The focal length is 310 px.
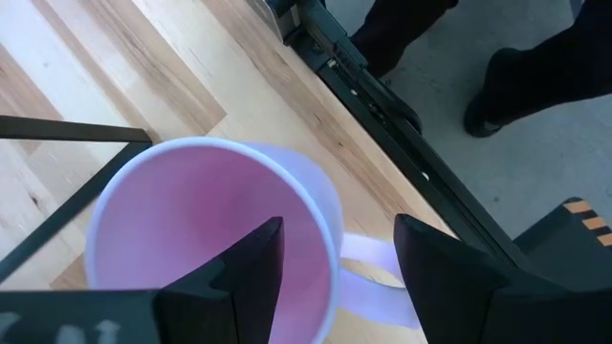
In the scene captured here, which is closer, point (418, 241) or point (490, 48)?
point (418, 241)

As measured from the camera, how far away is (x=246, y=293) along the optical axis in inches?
2.55

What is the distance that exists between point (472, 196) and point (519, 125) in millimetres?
944

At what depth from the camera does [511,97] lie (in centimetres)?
71.5

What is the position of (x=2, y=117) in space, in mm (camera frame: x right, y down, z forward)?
(-115, -22, 115)

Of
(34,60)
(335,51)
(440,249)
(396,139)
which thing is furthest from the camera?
(34,60)

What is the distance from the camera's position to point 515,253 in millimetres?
169

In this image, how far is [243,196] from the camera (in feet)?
0.574

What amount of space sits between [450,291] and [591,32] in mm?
600

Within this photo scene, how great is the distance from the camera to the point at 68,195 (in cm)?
20.7

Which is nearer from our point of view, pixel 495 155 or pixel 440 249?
pixel 440 249

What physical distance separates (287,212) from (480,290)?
12.7 centimetres

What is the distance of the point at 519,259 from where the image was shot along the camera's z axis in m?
0.169

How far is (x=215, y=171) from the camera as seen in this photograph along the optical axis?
147 mm

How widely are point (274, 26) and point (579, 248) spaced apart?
3.884 ft

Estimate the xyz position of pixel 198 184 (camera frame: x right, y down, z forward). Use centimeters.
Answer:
(-5.2, 0.5, 14.4)

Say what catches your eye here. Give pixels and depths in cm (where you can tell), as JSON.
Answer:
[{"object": "handle", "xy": [368, 268]}, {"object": "light purple mug", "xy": [191, 238], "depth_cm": 15.3}]

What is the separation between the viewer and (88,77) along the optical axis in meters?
0.198
